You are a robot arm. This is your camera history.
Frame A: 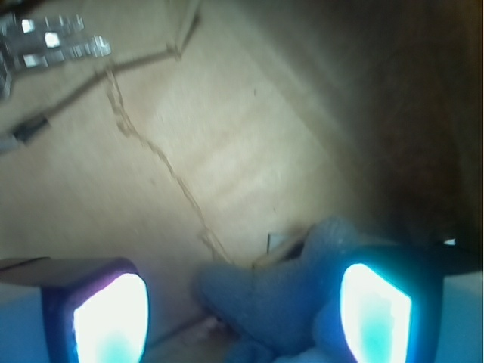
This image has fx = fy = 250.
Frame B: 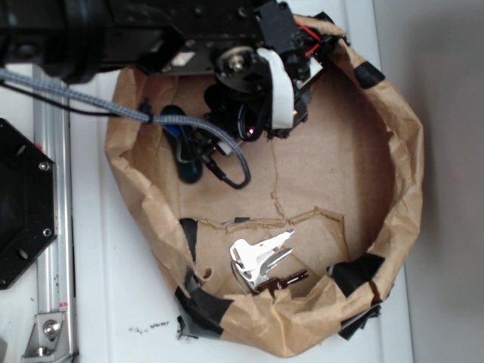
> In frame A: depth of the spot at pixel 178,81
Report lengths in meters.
0.115
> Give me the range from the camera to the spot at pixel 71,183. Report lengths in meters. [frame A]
0.102
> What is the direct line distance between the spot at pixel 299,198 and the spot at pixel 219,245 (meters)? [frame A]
0.045
